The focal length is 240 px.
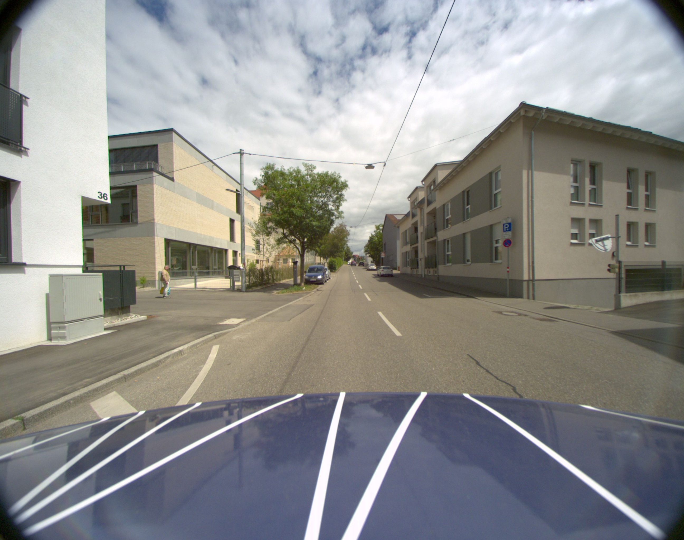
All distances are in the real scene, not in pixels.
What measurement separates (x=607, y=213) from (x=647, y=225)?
13.2 ft

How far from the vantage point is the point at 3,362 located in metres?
4.20

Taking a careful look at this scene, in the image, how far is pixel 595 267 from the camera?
39.9 ft

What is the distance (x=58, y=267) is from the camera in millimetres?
5153

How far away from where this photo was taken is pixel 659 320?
666 cm

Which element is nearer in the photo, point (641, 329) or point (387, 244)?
point (641, 329)

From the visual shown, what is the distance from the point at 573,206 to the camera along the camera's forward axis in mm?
11597

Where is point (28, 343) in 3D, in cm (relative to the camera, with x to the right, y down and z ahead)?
(-646, 145, 492)

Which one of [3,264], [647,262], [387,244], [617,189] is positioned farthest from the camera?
[387,244]

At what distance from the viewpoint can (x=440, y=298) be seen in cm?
1257

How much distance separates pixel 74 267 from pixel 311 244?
12908 mm

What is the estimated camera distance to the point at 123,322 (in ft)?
22.2

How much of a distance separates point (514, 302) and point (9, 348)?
592 inches

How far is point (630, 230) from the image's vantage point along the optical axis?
1339cm

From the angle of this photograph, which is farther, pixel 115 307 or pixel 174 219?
pixel 174 219

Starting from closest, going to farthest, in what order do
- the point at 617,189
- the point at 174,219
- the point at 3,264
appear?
1. the point at 3,264
2. the point at 617,189
3. the point at 174,219

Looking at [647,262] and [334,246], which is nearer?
[647,262]

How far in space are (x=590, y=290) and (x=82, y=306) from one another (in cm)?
1933

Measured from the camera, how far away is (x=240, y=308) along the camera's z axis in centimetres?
1002

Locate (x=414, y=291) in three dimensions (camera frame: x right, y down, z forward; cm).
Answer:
(474, 124, 1610)

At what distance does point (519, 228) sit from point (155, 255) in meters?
21.4

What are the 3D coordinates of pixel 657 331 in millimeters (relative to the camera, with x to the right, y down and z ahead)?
(7579, 1404, 5796)

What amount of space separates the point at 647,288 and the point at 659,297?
56 cm
